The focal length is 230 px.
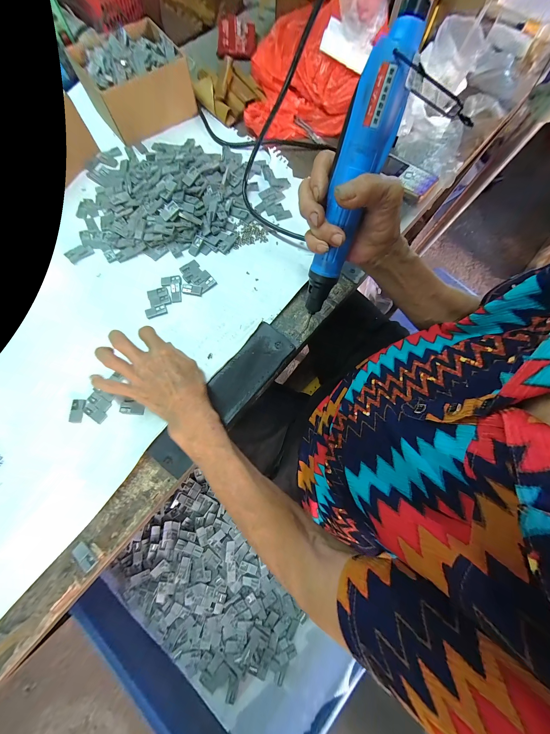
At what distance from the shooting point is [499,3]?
561 mm

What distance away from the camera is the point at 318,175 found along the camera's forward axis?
20.2cm

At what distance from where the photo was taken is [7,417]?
286mm

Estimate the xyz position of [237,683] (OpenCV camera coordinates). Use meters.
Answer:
(-0.057, 0.482, 0.356)

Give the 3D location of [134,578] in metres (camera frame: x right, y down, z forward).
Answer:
(-0.225, 0.339, 0.375)

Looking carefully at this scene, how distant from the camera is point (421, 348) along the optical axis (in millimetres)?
274

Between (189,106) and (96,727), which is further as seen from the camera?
(96,727)

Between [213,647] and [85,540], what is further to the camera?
[213,647]

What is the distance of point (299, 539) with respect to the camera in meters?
0.213

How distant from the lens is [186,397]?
0.246 m

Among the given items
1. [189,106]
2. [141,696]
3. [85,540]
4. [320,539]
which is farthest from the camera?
[189,106]

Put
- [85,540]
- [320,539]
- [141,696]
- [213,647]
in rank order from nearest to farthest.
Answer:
[320,539] → [85,540] → [141,696] → [213,647]

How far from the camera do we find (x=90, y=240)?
1.179ft

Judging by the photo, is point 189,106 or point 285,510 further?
point 189,106

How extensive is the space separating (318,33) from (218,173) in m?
0.323

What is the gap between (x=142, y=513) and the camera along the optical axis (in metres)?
0.262

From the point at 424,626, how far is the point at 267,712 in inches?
17.80

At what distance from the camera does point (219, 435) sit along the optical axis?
0.238 m

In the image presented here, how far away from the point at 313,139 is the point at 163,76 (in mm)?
265

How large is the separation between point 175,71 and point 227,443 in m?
0.590

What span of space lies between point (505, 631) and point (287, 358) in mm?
258

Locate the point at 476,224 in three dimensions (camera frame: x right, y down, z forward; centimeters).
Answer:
(109.5, -77.2, 126.9)

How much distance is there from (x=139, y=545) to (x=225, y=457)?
32.1cm
